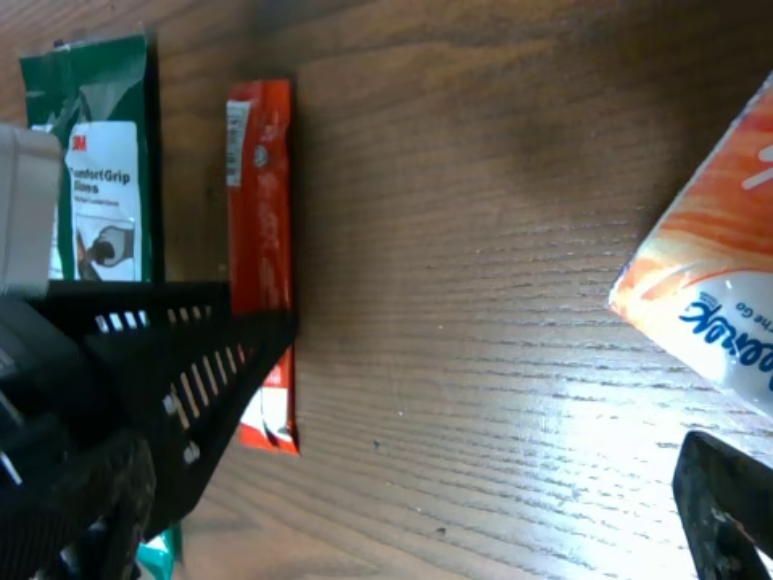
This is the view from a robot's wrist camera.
What does the arm have to do, in the gripper's frame, to bring its fingertips to the red stick packet (mm)? Return JSON. Use signs: + is right and down and forward.
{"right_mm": -57, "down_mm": -54, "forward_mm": 139}
